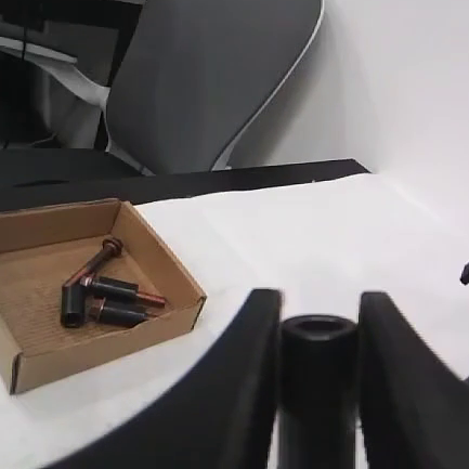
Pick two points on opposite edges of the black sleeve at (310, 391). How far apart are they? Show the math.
Real span ≈ 1.5 cm
Edges: (279, 391), (357, 391)
Span in pixels = 357 − 279 = 78 px
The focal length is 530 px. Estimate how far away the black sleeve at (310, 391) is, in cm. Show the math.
Depth = focal length × real span ÷ span in pixels = 530 × 1.5 ÷ 78 = 10.2 cm
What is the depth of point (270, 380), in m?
0.098
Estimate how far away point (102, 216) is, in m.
0.539
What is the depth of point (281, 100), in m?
1.125
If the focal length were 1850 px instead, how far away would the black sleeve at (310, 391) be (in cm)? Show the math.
Depth = focal length × real span ÷ span in pixels = 1850 × 1.5 ÷ 78 = 35.6 cm
